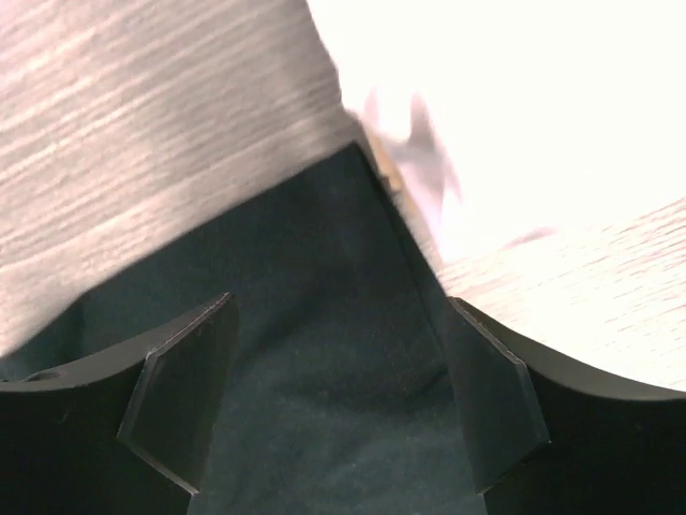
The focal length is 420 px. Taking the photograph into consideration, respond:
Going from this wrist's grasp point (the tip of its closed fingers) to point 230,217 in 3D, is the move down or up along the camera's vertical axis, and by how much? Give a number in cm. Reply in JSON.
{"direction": "up", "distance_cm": 3.3}

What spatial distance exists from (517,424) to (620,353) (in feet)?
0.407

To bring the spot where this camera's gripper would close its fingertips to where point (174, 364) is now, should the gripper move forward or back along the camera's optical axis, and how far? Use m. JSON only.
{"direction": "back", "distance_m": 0.052}

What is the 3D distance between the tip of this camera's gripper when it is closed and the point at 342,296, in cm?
2.4

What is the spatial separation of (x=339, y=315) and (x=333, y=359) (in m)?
0.021

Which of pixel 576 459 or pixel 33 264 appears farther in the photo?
pixel 33 264

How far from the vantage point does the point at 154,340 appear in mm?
99

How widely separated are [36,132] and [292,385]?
14.2 cm

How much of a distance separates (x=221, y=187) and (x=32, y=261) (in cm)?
8.6

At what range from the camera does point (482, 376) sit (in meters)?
0.109

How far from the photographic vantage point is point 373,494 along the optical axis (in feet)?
0.664

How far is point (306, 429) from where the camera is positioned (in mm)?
192

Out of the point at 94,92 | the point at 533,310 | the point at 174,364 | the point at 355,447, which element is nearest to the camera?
the point at 174,364

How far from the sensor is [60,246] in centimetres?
16.8

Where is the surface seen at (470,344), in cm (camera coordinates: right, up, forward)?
(3.6, -2.5, 12.0)

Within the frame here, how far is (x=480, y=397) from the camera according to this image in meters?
0.110

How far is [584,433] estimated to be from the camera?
0.063 m

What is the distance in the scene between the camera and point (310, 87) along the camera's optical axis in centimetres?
15.0

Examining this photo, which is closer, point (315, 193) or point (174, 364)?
point (174, 364)

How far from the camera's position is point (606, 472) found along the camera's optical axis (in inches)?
2.39

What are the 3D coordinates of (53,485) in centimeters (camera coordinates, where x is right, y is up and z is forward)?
(-4.4, -3.4, 6.2)

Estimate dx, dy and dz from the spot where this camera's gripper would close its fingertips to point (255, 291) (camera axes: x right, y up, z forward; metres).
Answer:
(-0.034, 0.004, 0.023)

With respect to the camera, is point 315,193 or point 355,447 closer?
point 315,193

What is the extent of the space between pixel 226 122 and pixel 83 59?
55 mm

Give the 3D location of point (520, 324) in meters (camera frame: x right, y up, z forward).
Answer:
(0.074, -0.028, 0.176)

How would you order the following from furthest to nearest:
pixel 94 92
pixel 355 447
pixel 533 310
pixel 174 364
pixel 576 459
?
pixel 355 447, pixel 533 310, pixel 94 92, pixel 174 364, pixel 576 459

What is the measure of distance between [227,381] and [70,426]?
0.128m
